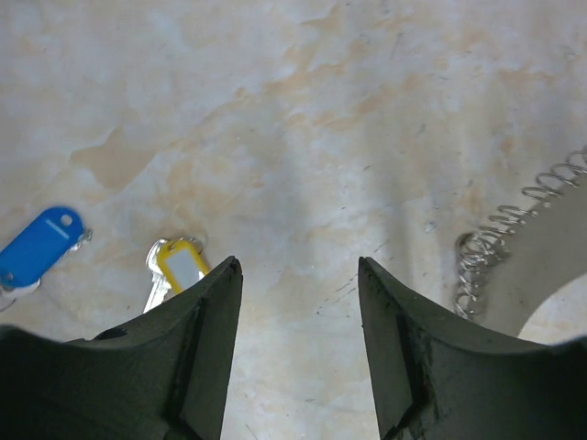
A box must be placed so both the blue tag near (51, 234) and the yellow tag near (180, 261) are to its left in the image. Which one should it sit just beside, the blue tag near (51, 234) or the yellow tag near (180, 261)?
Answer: The yellow tag
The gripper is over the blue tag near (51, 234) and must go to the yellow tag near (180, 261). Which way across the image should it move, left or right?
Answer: Right
